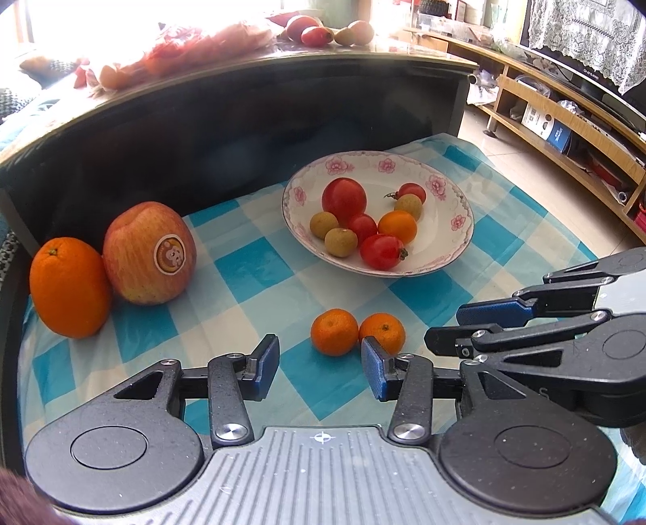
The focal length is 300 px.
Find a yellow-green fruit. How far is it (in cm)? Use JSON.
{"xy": [324, 221], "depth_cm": 25.1}
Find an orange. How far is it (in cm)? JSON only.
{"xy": [335, 328], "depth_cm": 19.3}
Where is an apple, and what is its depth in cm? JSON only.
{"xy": [149, 245], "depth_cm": 17.9}
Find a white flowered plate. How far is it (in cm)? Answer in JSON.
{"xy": [445, 225], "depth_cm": 27.3}
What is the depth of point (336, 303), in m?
0.24
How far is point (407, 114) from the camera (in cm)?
35.0
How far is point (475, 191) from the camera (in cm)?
32.7
